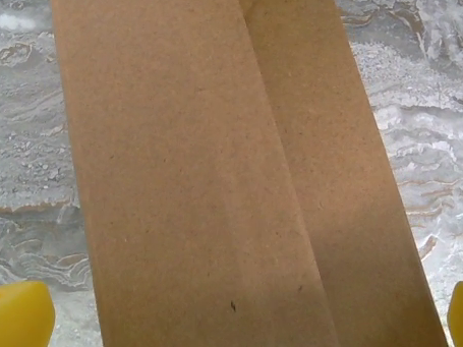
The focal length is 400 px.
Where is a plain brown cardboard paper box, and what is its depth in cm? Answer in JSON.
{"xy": [213, 303], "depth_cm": 8.5}
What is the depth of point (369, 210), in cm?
10.1
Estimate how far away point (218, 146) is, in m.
0.09
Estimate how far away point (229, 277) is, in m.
0.09
